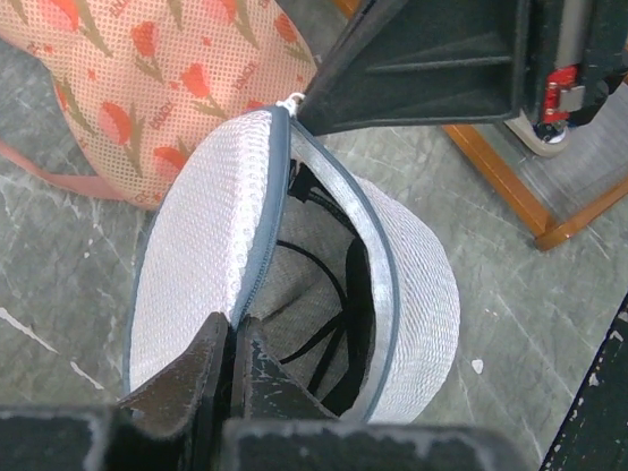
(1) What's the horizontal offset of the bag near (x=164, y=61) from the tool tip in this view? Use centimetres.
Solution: left: 6.0 cm
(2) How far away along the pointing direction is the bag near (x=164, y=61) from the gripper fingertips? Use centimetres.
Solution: about 23.6 cm
